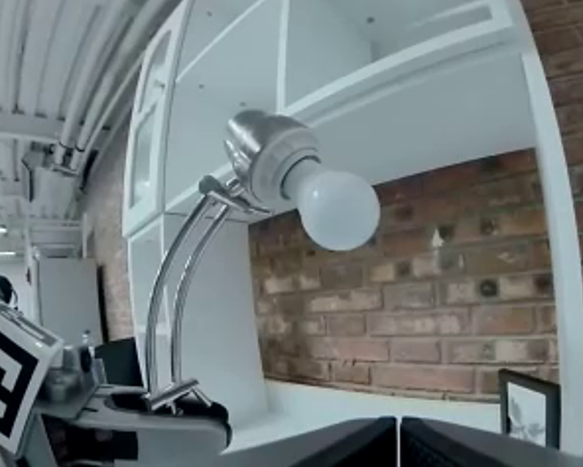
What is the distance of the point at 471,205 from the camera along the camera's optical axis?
1.575ft

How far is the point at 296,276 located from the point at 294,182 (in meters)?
0.636

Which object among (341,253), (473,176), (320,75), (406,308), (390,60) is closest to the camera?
(390,60)

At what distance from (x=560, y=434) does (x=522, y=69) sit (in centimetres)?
44.0

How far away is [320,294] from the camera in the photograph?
2.420ft

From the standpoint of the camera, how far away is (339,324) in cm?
68.6

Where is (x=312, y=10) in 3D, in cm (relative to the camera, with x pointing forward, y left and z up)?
(44.9, -0.9, 36.1)

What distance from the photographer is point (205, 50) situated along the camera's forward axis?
2.114ft

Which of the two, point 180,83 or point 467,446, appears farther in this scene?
point 180,83

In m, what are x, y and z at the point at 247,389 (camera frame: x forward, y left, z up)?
(0.720, 0.131, -0.383)

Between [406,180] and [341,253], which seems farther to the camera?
[341,253]

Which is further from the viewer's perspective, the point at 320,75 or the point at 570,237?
the point at 320,75

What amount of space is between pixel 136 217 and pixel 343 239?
0.742 meters

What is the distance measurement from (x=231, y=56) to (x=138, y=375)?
0.867 meters

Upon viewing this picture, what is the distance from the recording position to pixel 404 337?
0.557 metres

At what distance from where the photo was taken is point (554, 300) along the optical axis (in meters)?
0.351

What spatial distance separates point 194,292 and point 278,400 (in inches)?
13.41

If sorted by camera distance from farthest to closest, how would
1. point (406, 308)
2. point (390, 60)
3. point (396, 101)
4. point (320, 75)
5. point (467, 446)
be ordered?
point (406, 308) > point (320, 75) > point (396, 101) > point (390, 60) > point (467, 446)

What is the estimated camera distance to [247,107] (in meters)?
0.860

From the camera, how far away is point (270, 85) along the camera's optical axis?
76.4 cm

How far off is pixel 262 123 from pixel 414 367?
0.550 m

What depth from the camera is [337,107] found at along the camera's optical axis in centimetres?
33.7

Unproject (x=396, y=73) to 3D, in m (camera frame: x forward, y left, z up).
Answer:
(0.274, -0.094, 0.164)
